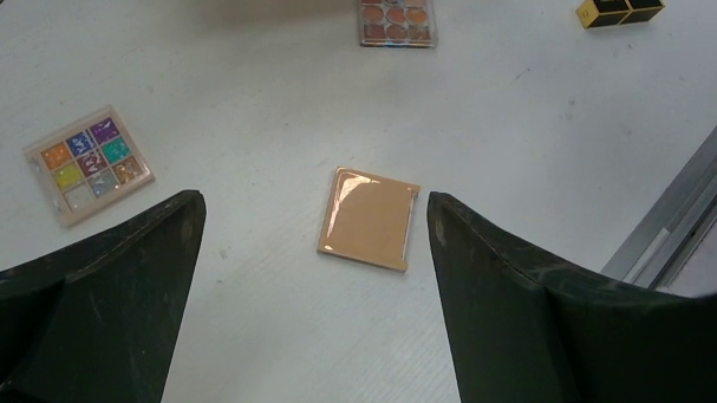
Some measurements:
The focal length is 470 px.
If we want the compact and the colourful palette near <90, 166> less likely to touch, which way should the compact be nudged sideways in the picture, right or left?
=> right
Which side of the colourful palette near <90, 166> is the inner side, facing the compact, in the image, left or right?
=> right
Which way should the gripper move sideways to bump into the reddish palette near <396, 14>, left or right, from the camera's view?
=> right
